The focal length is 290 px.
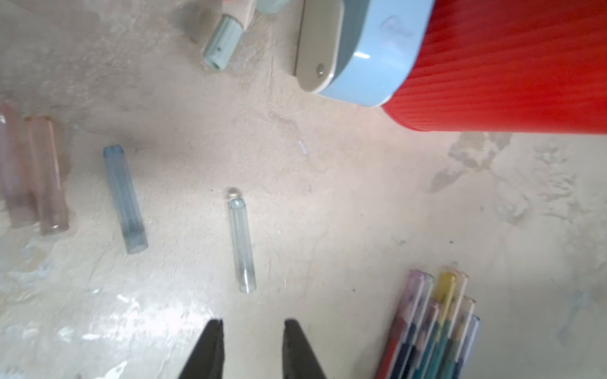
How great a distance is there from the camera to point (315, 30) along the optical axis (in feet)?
0.454

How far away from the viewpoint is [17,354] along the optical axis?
11.3 centimetres

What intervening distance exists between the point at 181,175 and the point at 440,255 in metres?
0.192

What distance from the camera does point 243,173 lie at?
0.490 ft

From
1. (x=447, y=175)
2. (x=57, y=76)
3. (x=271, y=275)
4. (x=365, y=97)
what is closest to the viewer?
(x=57, y=76)

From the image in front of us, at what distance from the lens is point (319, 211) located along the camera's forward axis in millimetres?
176

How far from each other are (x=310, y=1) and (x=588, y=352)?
44.0cm

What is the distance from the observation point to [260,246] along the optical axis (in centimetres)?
16.1

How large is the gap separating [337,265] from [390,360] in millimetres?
81

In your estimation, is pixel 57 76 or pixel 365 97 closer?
pixel 57 76

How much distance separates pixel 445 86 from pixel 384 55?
0.133 ft

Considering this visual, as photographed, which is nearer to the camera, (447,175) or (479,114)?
(479,114)

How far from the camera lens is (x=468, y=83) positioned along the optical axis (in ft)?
0.458

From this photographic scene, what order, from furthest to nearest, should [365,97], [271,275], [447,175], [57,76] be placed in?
[447,175], [271,275], [365,97], [57,76]

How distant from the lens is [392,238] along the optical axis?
209mm

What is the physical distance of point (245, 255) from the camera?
158 mm

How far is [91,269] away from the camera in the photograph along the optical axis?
0.122 metres

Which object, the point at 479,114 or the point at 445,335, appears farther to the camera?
the point at 445,335

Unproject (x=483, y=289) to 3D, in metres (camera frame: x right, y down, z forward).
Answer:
(0.141, 0.074, 0.268)

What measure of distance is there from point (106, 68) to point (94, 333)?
0.373 ft

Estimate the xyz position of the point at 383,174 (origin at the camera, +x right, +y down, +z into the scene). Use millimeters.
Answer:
(49, -10, 196)

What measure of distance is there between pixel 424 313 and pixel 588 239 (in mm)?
216

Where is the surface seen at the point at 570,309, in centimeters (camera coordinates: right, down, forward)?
(25.5, 10.8, 34.1)
